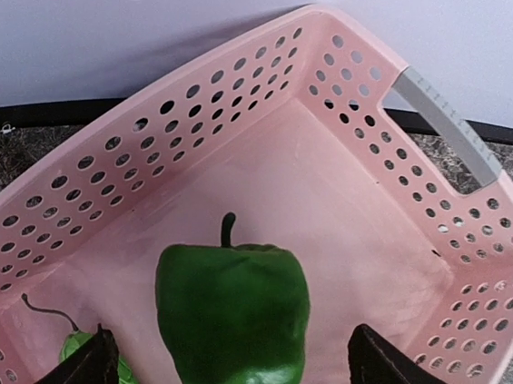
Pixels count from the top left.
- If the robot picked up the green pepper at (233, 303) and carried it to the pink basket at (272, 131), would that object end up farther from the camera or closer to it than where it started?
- farther
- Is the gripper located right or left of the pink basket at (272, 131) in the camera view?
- left
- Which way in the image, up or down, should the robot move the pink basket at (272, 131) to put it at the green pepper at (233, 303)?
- down
